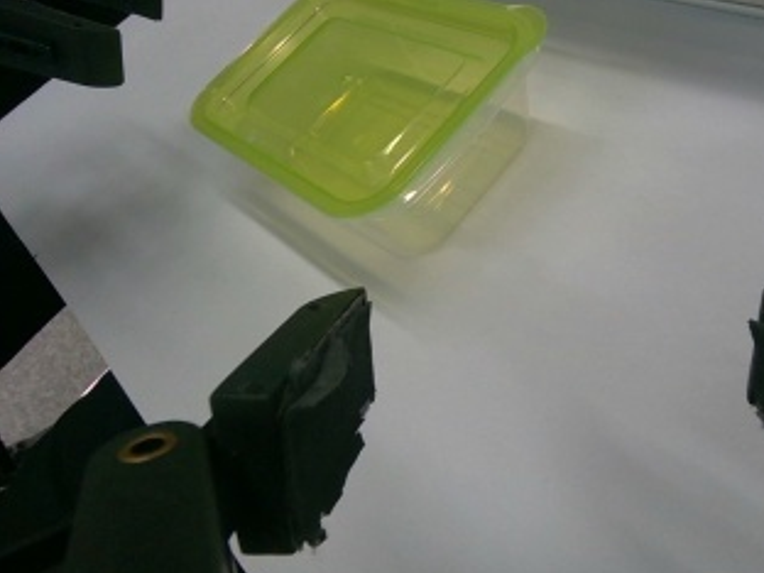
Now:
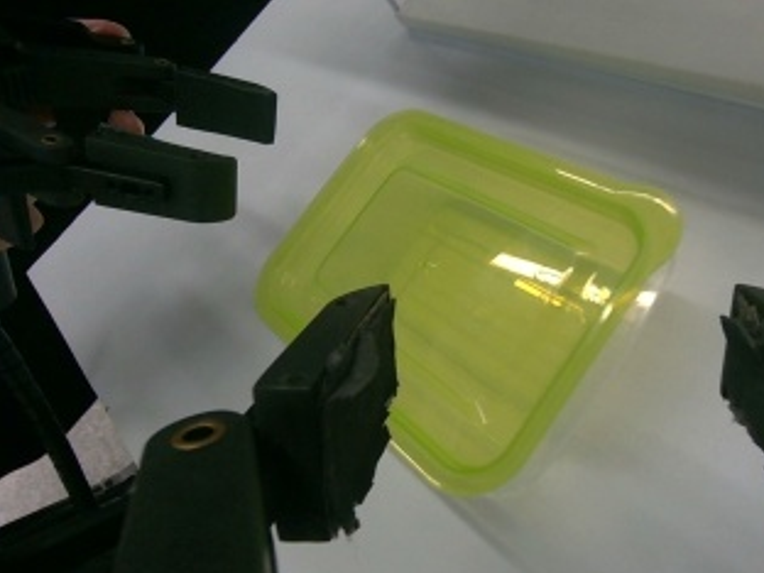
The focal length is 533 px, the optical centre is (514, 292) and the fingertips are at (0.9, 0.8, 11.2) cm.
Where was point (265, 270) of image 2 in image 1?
[204, 93]
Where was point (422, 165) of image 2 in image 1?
[353, 16]
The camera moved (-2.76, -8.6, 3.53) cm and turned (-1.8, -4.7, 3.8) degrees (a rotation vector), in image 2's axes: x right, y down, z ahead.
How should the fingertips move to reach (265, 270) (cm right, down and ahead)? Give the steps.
Match in image 1: (204, 93)
Lens distortion: small
With the camera's turn undone = (204, 93) rotated by (1.8, 4.7, -3.8) degrees = (244, 102)
Shift in y = 102 - 270 = -168 px
Pixels from centre = 102 - 292 = -190 px
Depth = (focal length · move down - pixels from centre · move ahead) / shift = (533 · (-8.6) - (-190) · 3.53) / (-168) = (-4583.8 - (-670.7)) / (-168) = -3913.1 / (-168) = 23.3 cm
Right of the camera = (x - centre x) · depth / focal length = (265 - 514) · 23.3 / 533 = -10.9 cm
Down from the camera = (y - centre y) · depth / focal length = (270 - 292) · 23.3 / 533 = -1.0 cm
Offset = (right, down, depth) - fingertips = (-10.9, -1.0, 23.3) - (0.9, 0.8, 11.2) = (-11.8, -1.8, 12.1) cm
If I closed now, would that point be between the fingertips? no
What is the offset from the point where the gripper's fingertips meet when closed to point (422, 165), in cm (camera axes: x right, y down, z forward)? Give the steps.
Match in image 1: (353, 16)
Lens distortion: small
With the camera's turn undone = (353, 16) rotated by (1.8, 4.7, -3.8) degrees = (379, 11)
Shift in y = 11 - 165 = -154 px
Pixels from centre = 11 - 292 = -281 px
Depth = (focal length · move down - pixels from centre · move ahead) / shift = (533 · (-8.6) - (-281) · 3.53) / (-154) = (-4583.8 - (-991.93)) / (-154) = -3591.87 / (-154) = 23.3 cm
Right of the camera = (x - centre x) · depth / focal length = (422 - 514) · 23.3 / 533 = -4.0 cm
Down from the camera = (y - centre y) · depth / focal length = (165 - 292) · 23.3 / 533 = -5.6 cm
Offset = (right, down, depth) - fingertips = (-4.0, -5.6, 23.3) - (0.9, 0.8, 11.2) = (-4.9, -6.4, 12.1) cm
If I closed now, would that point be between the fingertips? no
